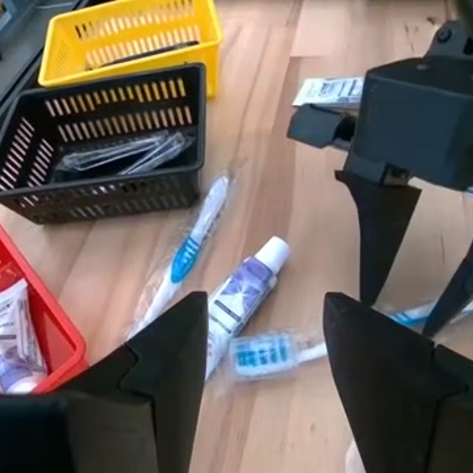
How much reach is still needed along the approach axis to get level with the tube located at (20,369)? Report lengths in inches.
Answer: Around 3.8 in forward.
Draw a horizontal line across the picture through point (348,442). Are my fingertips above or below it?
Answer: The fingertips appear above point (348,442) in the picture.
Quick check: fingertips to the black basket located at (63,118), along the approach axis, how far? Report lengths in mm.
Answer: 268 mm more.
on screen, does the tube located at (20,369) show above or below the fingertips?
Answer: In the camera image, the tube located at (20,369) is below the fingertips.
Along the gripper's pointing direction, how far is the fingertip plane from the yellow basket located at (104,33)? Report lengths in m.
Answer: 0.363 m.
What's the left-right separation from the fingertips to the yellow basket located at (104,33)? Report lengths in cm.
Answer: Approximately 13.4 cm to the left.
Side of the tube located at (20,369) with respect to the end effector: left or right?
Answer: Left, I think.
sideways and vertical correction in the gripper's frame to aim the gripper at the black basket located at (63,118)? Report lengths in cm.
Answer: Shift 14.9 cm to the left and 3.0 cm up.
